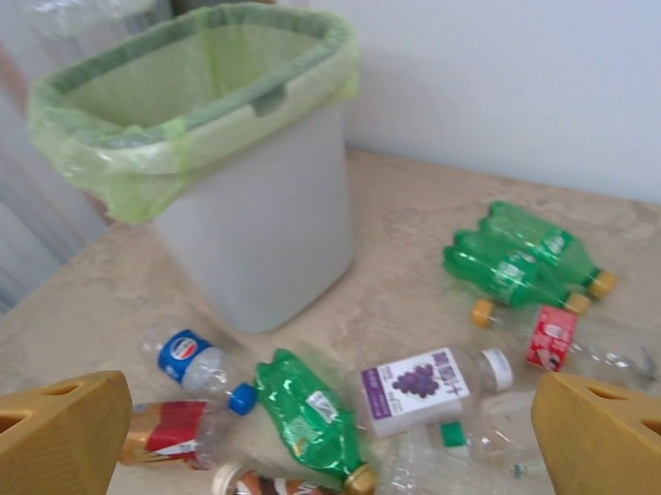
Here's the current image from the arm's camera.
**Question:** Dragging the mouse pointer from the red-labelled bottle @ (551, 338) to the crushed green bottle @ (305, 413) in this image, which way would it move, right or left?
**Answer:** Left.

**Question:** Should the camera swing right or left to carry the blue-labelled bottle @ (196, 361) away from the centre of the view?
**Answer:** Right.

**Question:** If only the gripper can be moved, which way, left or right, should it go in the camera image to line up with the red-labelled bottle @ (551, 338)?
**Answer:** Right.

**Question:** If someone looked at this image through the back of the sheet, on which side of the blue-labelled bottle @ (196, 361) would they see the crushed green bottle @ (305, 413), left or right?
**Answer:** Left.

